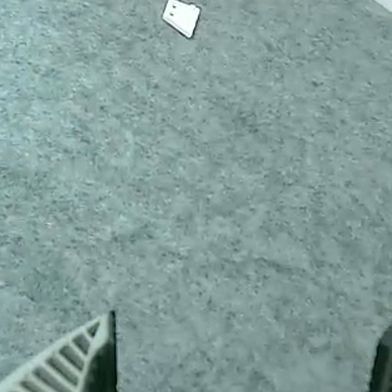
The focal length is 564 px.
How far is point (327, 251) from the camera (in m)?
0.23
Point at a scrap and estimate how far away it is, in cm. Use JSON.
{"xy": [180, 19], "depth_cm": 27.5}
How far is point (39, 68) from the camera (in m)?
0.23
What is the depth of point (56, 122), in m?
0.22
